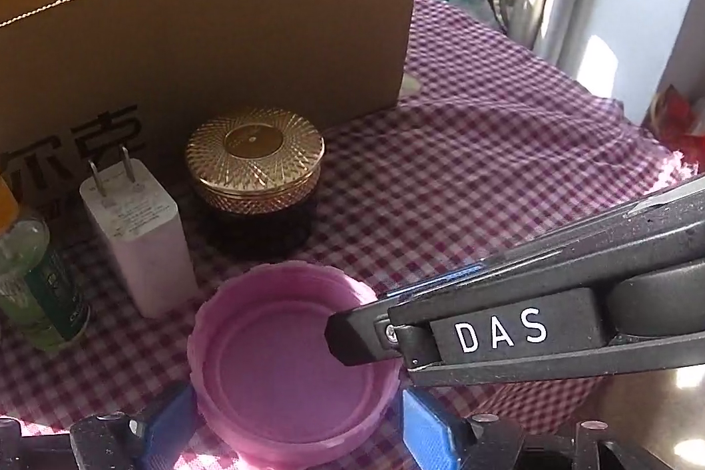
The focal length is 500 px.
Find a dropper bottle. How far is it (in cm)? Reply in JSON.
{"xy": [20, 255], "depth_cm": 14.4}
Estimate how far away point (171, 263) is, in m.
0.174
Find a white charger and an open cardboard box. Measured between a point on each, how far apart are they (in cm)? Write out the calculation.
White charger: at (137, 235), depth ≈ 15.6 cm
Open cardboard box: at (137, 36), depth ≈ 16.6 cm
Difference in the image plane ≈ 7.8 cm
Depth difference = 16.6 − 15.6 = 1.0 cm
Total distance = √(difference in the image plane² + depth difference²) = √(7.8² + 1.0²) = 7.9 cm
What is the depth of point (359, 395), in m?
0.151
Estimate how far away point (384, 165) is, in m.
0.242
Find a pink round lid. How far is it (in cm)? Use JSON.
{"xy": [289, 362], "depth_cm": 15.9}
